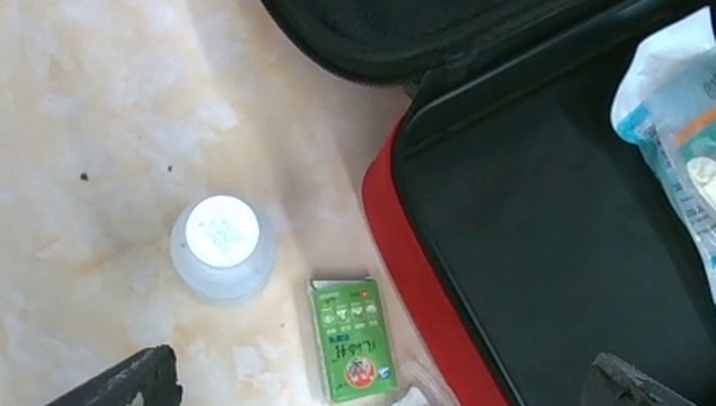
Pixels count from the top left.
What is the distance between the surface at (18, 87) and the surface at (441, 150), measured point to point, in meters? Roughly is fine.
0.22

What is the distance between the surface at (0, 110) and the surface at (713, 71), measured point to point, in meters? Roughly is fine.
0.38

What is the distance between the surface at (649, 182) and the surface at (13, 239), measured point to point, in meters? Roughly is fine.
0.34

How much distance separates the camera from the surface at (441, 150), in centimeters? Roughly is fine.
42

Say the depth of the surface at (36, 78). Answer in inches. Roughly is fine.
16

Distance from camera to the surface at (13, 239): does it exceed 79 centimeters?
No.

